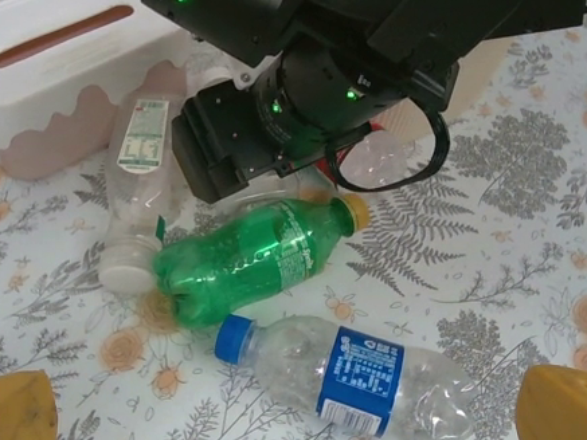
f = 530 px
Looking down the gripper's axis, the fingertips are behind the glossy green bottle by 23.4 cm.
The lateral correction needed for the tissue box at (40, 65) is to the left.
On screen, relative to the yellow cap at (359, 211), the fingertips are lower.
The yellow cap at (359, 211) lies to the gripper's right.
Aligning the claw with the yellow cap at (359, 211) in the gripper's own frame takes 5.8 cm right and 10.6 cm down.
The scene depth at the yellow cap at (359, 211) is 39.6 cm.
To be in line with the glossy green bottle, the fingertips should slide 0.6 cm left.
